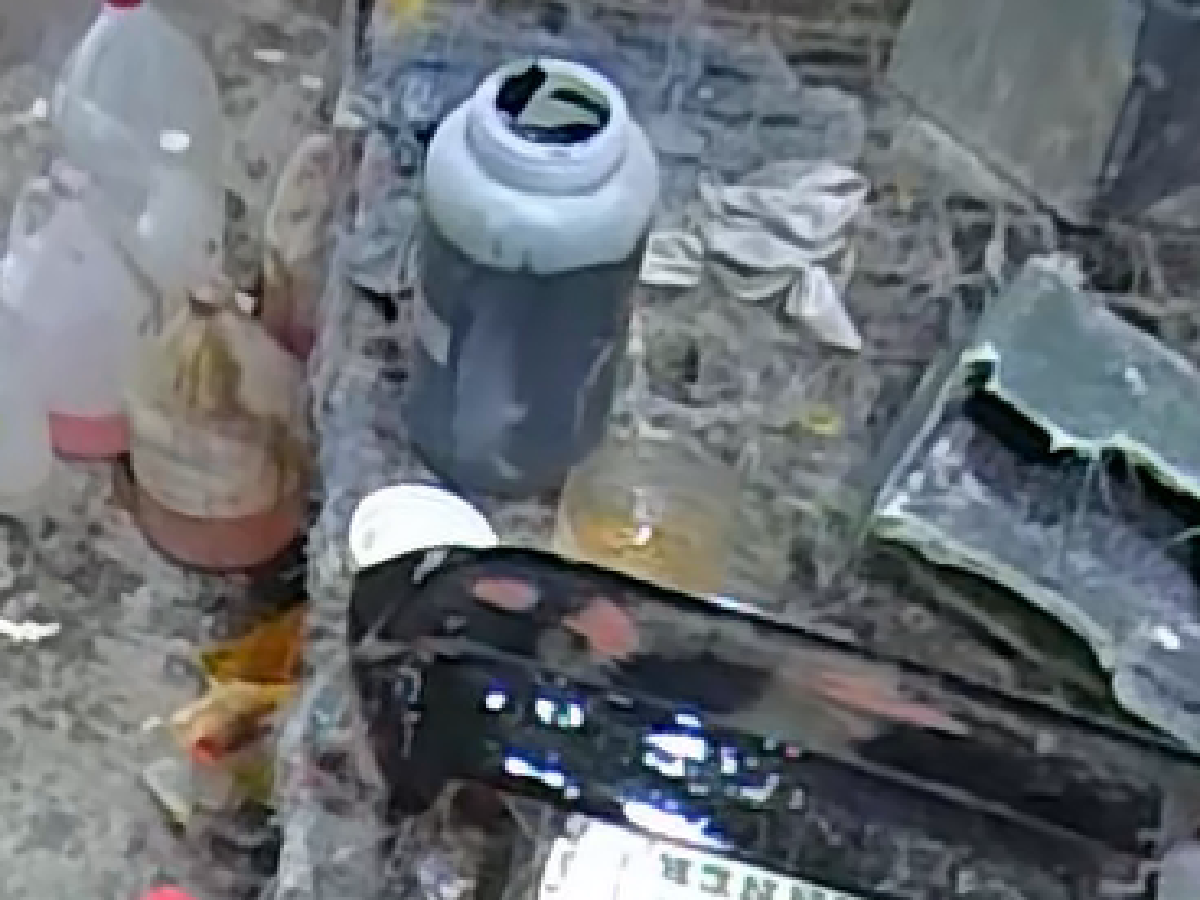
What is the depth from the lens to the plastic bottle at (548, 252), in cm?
80.5
